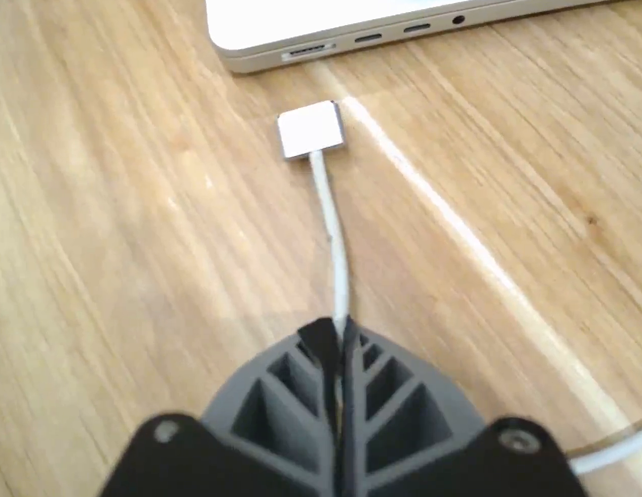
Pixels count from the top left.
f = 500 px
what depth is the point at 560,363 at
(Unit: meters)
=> About 0.119m.
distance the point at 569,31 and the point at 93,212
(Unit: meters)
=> About 0.159m.
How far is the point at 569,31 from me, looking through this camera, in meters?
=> About 0.142m.
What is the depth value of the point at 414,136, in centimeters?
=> About 14.0cm.
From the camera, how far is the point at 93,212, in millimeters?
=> About 147mm.
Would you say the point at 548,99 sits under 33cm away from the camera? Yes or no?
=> Yes.
